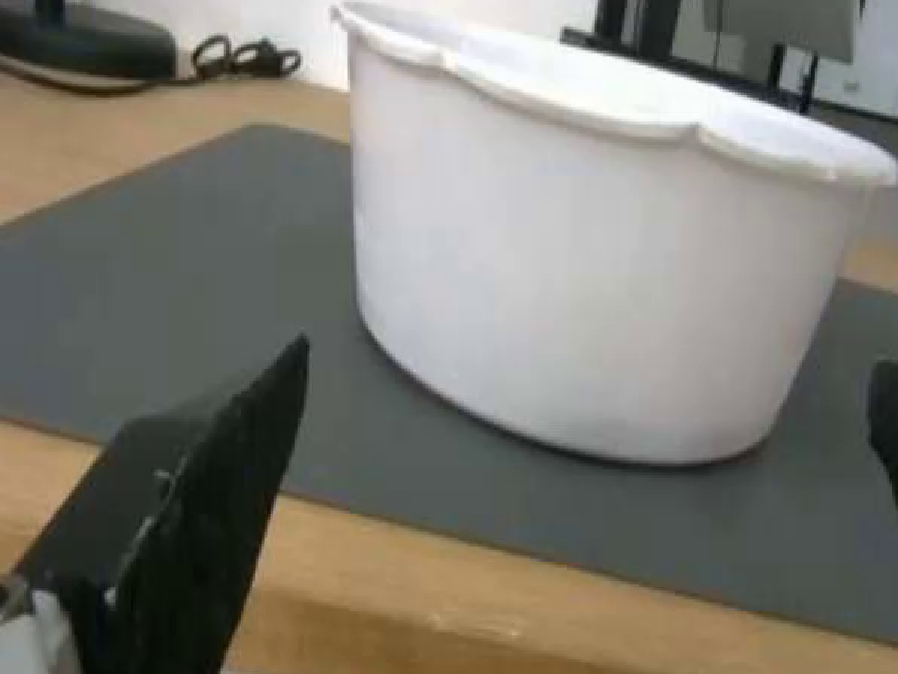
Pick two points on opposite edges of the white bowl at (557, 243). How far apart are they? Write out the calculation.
Actual span ≈ 17.5 cm
Edge pixels: (353, 183), (817, 320)
Span in pixels = sqrt((817 - 353)^2 + (320 - 183)^2) = 484 px
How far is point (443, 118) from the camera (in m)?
0.225
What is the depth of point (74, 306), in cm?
27.9
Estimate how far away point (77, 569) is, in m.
0.077
